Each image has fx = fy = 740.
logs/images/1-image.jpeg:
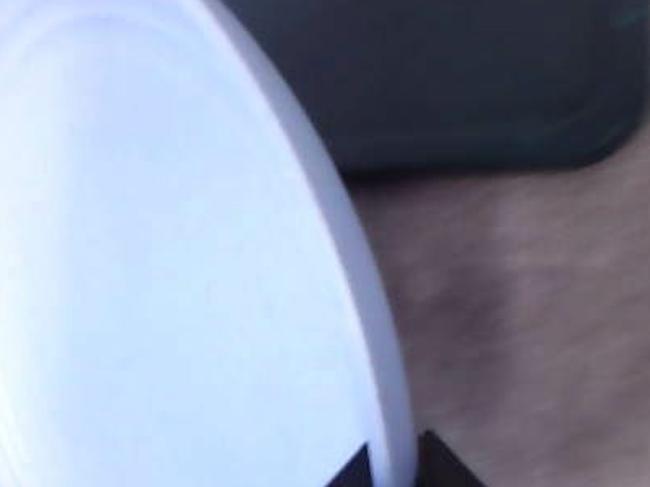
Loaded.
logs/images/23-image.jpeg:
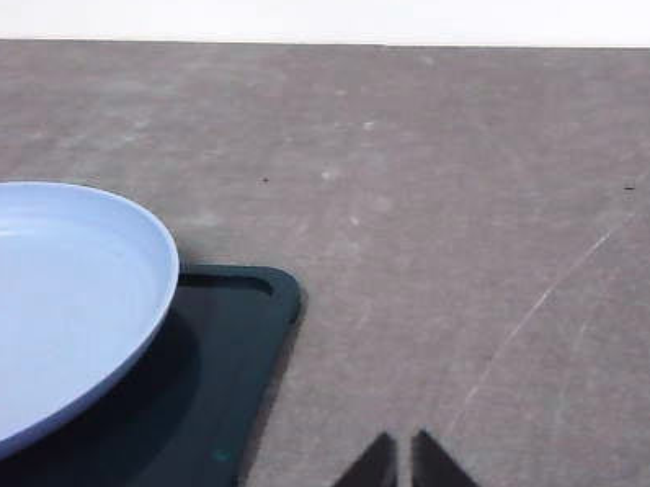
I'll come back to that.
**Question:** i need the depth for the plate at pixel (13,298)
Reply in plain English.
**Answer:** I'd estimate 14.2 inches.

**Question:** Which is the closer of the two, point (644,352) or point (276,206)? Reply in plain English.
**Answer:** Point (644,352), by the look of it.

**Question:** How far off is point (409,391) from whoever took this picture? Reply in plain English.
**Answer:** Around 11.8 inches.

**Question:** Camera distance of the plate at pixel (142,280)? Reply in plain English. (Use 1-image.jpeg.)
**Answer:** Looks like 6.7 inches.

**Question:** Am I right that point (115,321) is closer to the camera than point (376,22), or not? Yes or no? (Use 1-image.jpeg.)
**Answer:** Yes

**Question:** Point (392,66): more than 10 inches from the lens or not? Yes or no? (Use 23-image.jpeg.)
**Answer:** Yes

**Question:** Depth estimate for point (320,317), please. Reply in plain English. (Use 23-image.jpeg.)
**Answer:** Around 13.7 inches.

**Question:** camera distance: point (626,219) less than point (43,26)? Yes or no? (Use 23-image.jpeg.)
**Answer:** Yes

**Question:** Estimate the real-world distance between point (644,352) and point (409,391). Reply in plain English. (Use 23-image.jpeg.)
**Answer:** ~4.2 inches

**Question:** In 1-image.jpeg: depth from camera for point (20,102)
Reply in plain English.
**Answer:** 7.3 inches, roughly.

